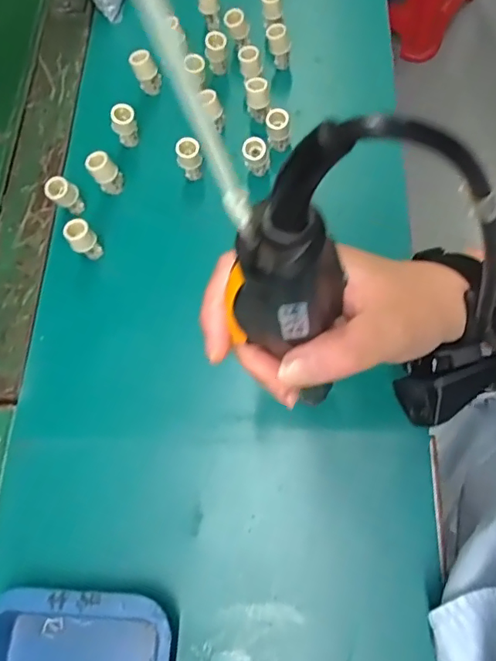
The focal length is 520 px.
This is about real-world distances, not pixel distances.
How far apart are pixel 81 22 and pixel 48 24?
3.3 centimetres

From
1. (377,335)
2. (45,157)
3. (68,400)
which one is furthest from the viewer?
(45,157)

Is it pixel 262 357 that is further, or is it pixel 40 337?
pixel 40 337

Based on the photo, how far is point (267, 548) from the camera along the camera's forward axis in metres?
0.376

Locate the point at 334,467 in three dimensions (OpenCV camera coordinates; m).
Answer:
(0.064, 0.096, 0.388)

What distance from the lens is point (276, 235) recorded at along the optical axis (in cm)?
15.7

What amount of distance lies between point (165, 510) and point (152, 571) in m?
0.038

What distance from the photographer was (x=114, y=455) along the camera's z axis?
0.400 m

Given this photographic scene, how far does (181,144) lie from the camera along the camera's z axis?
420 millimetres

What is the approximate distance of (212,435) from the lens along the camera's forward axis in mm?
401

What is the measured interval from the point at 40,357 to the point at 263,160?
0.776ft

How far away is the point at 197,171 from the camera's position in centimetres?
44.4

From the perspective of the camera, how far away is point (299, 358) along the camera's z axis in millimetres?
212

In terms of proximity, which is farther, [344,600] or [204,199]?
[204,199]

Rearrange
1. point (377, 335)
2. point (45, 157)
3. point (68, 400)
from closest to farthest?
point (377, 335) → point (68, 400) → point (45, 157)

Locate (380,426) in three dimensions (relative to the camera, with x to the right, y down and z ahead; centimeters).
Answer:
(9.8, 6.8, 38.7)

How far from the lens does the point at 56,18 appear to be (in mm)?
515

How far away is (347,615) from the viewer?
36.4 cm

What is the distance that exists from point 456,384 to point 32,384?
309 millimetres

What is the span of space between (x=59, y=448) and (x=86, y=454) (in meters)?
0.020

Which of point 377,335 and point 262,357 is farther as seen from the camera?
point 262,357

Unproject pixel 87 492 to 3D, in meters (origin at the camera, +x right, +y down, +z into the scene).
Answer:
(-0.111, 0.110, 0.393)

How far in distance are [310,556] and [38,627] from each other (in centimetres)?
18.1
